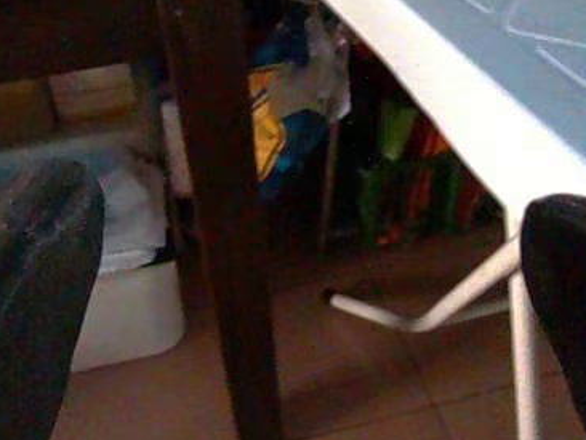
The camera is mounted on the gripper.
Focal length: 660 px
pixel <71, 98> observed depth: 1.017 metres
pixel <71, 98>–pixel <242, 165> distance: 0.561 metres
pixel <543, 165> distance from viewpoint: 0.222 metres
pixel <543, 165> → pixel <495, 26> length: 0.083 metres
